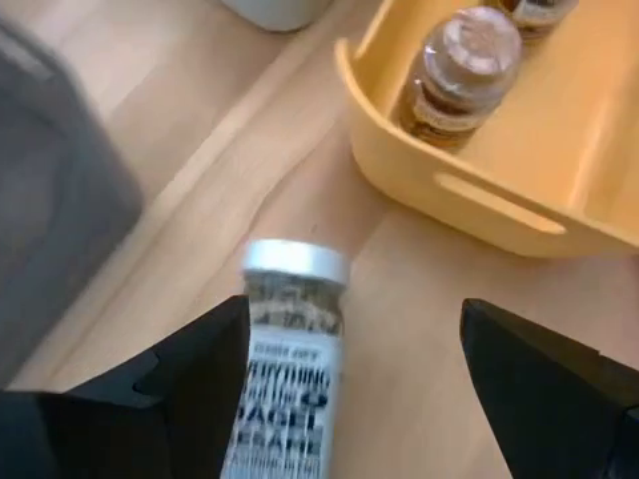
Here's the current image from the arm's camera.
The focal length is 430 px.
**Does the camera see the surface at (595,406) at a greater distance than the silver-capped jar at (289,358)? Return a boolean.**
False

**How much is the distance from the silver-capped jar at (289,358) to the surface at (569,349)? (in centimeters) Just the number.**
9.2

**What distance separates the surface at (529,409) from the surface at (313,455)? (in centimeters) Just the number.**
9.0

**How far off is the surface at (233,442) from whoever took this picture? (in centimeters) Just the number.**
14.7

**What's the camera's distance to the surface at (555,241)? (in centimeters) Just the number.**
15.9

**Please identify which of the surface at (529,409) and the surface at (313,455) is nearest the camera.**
surface at (529,409)

